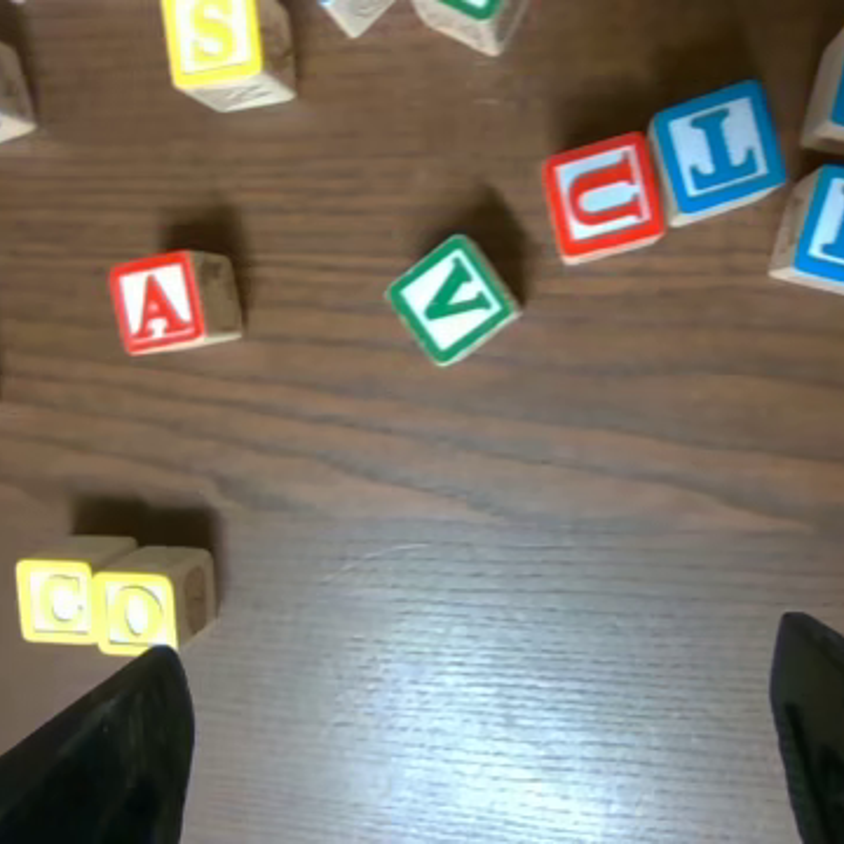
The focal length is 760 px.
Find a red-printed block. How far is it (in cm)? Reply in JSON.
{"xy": [599, 177], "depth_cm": 21.8}
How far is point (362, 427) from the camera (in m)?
0.271
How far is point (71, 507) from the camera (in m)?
0.294
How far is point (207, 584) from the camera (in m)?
0.282
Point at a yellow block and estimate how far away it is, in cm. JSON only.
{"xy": [214, 38], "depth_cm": 23.1}
